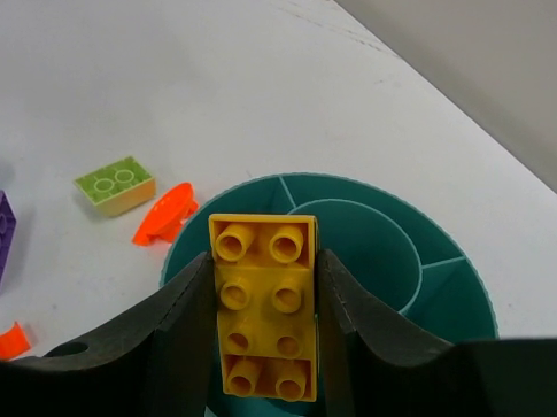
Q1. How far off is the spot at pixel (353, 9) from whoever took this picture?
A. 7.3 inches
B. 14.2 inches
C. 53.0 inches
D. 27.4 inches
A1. D. 27.4 inches

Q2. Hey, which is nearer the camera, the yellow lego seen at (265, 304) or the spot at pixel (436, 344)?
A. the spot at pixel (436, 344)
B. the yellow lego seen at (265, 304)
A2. A. the spot at pixel (436, 344)

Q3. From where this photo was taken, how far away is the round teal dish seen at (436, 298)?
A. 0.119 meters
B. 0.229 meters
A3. B. 0.229 meters

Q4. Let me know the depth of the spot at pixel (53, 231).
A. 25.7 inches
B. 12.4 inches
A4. B. 12.4 inches

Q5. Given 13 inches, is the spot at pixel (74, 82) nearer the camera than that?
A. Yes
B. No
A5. B. No

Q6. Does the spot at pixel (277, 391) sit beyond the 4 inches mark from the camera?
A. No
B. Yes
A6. B. Yes

